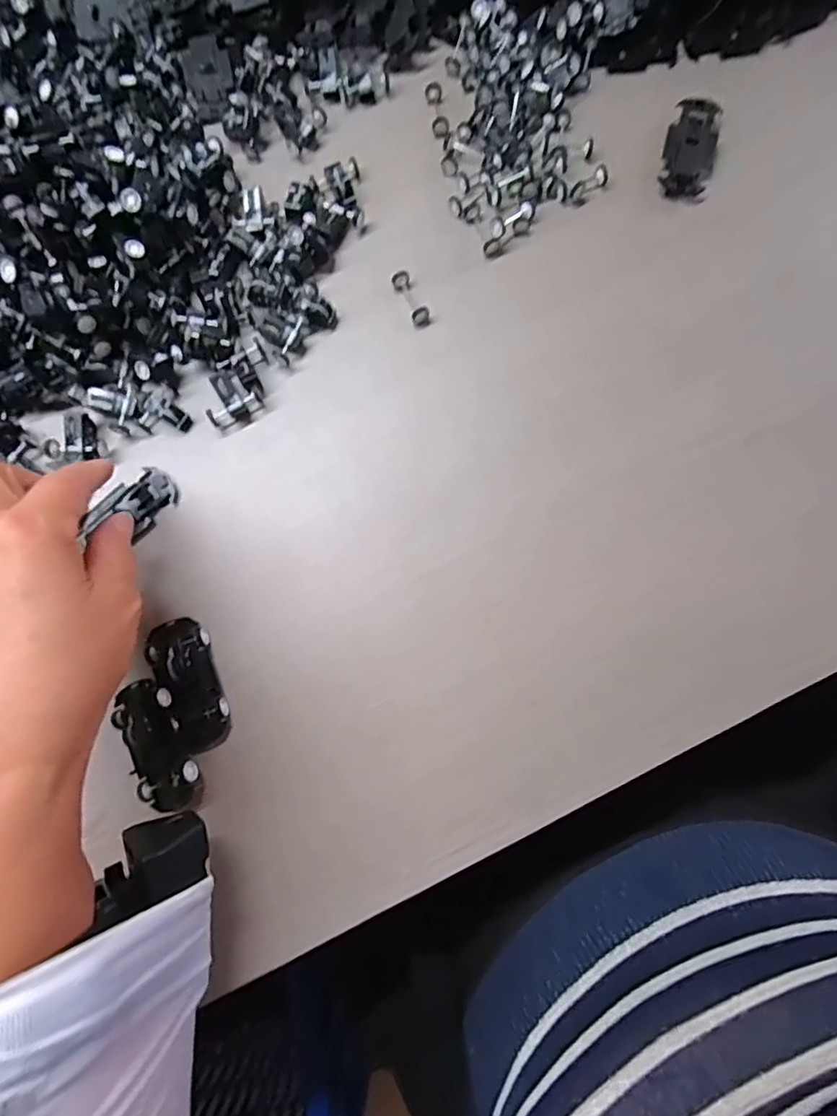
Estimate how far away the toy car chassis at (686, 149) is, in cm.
32.8
